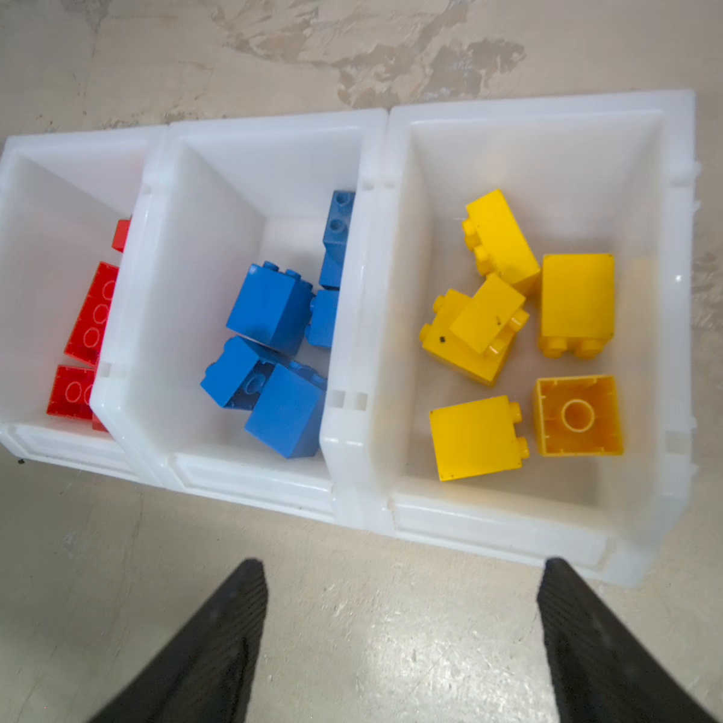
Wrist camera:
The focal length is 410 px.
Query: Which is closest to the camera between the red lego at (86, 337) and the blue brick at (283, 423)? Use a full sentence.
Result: Comparing how far the red lego at (86, 337) and the blue brick at (283, 423) are from the camera, the nearer is the blue brick.
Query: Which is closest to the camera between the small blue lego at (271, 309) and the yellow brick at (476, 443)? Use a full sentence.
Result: Comparing how far the small blue lego at (271, 309) and the yellow brick at (476, 443) are from the camera, the nearer is the yellow brick.
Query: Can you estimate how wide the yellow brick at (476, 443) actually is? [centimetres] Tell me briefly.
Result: The breadth of the yellow brick at (476, 443) is about 4cm.
